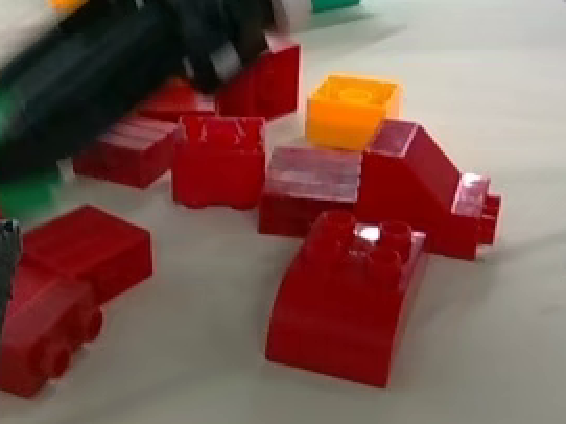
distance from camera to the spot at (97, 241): 23.7 centimetres
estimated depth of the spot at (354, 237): 23.6 centimetres
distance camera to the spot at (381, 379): 21.5 centimetres
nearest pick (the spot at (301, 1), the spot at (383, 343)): the spot at (383, 343)
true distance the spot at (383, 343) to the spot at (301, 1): 10.2 centimetres
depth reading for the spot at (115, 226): 24.5 centimetres
